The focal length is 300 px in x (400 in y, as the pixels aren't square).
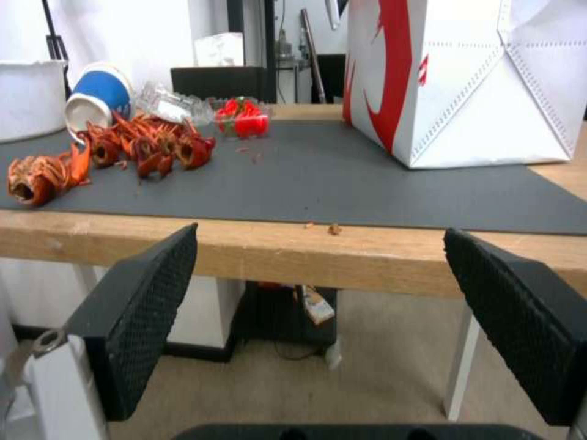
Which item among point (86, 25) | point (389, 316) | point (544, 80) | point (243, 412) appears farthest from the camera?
point (389, 316)

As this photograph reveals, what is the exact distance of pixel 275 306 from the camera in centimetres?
135.4

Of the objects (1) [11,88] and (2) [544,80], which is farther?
(1) [11,88]

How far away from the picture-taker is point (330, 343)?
119.0cm

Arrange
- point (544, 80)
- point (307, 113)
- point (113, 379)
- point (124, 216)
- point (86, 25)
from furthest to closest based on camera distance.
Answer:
1. point (86, 25)
2. point (307, 113)
3. point (544, 80)
4. point (124, 216)
5. point (113, 379)

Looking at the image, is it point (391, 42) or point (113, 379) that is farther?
point (391, 42)

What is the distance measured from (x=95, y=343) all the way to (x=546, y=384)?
106mm

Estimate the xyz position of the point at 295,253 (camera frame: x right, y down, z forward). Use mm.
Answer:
(0, 16, 202)

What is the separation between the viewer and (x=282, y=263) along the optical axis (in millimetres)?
206

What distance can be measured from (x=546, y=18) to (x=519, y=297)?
13.21 inches

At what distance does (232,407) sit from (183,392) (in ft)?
0.665

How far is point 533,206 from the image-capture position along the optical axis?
24.3cm

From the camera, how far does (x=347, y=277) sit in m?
0.200

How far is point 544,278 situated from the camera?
0.264ft

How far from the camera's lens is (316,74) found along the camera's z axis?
8.680 ft

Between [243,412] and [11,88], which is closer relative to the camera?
[11,88]

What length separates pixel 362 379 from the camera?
1133 millimetres

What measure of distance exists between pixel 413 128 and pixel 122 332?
1.004ft

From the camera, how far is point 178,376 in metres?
1.157

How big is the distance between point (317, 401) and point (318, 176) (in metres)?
0.916

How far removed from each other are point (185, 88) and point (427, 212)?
2.244ft

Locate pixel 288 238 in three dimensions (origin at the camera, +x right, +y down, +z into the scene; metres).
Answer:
(-0.005, 0.008, 0.214)

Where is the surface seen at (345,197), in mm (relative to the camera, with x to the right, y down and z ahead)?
(45, -17, 269)
